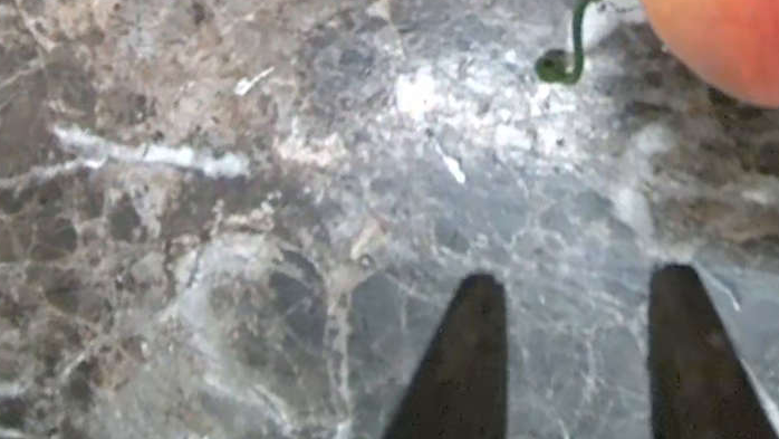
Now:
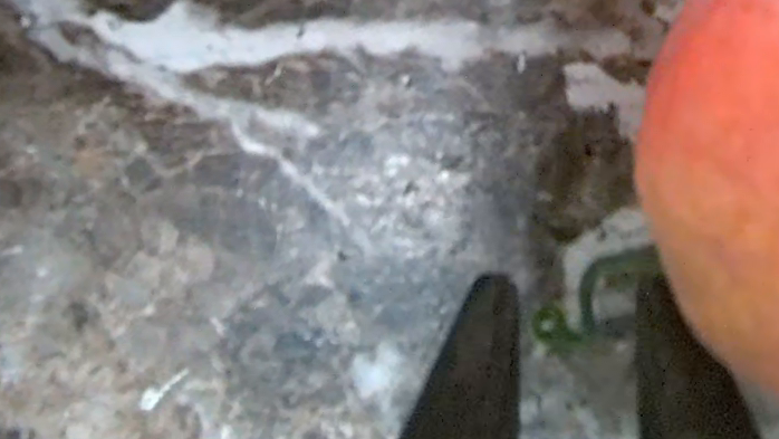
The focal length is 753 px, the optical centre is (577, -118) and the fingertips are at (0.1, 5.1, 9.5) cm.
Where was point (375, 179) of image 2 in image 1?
out of view
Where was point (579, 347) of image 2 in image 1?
[572, 95]
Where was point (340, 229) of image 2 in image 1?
out of view
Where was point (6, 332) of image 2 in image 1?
[144, 18]
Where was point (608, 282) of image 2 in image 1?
[600, 44]
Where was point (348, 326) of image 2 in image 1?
[397, 52]
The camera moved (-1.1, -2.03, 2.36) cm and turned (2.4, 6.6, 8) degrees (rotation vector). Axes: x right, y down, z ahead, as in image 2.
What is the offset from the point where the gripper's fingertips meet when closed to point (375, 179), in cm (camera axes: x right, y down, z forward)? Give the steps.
Match in image 1: out of view, so can't triangulate
Depth by eye ≈ 10.8 cm
Right of the camera ≈ -2.9 cm
Down from the camera ≈ 4.0 cm
From the fingertips = (right, down, depth) − fingertips = (-2.9, 4.0, 10.8) − (0.1, 5.1, 9.5) = (-3.0, -1.1, 1.3) cm
Would closing now pinch that exact spot? no
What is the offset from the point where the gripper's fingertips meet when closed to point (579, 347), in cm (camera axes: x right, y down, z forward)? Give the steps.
Match in image 1: (572, 95)
Lens distortion: small
With the camera's turn undone = (572, 95) rotated by (-2.4, -6.6, -8) degrees = (517, 135)
Parallax in y = 135 − 347 = -212 px
Pixels from centre = 135 − (-118) = 253 px
Depth = (focal length × move down − pixels from centre × move ahead) / parallax = (753 × (-2.03) − 253 × 2.36) / (-212) = (-1528.59 − 597.08) / (-212) = -2125.67 / (-212) = 10.0 cm
Right of the camera ≈ 0.0 cm
Down from the camera ≈ 5.8 cm
From the fingertips = (right, down, depth) − fingertips = (0.0, 5.8, 10.0) − (0.1, 5.1, 9.5) = (-0.1, 0.7, 0.5) cm
Would closing now pinch that exact spot? yes
